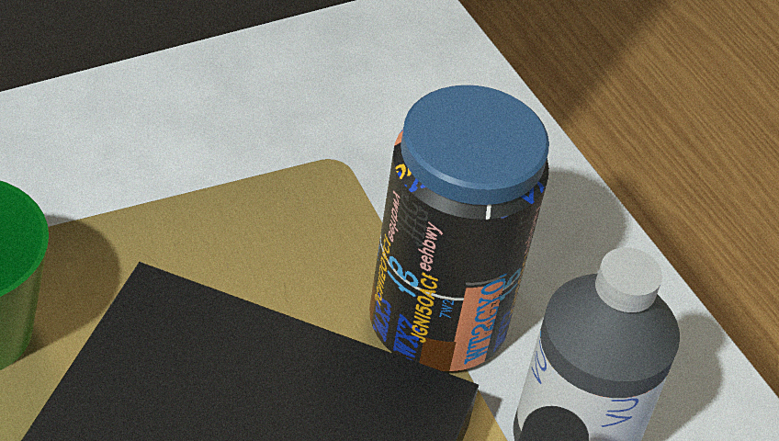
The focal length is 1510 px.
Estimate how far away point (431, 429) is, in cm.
77.1
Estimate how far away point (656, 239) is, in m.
1.90
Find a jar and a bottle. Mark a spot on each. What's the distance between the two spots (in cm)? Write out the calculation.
Jar: at (457, 225), depth ~ 75.0 cm
Bottle: at (604, 348), depth ~ 73.0 cm
Offset across the image ~ 9.2 cm
Depth offset = 75.0 - 73.0 = 2.0 cm
Distance = sqrt(offset across the image**2 + depth offset**2) = sqrt(9.2**2 + 2.0**2) = 9.4 cm
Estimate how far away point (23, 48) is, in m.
1.07
